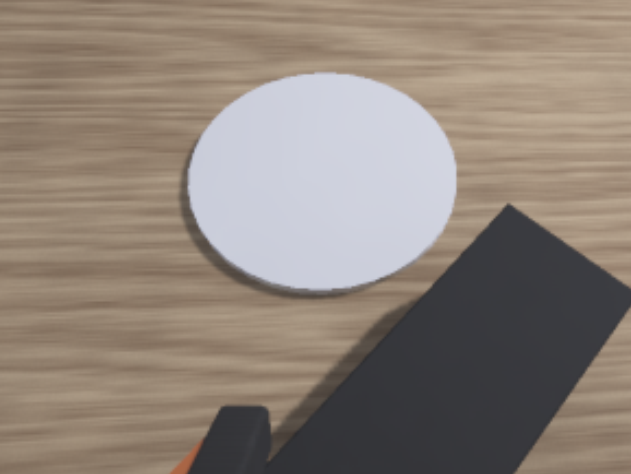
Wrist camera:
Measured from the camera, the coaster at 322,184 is 22.3 cm away.
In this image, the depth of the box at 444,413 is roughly 14.1 cm.
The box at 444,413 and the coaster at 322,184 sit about 10.7 cm from each other.
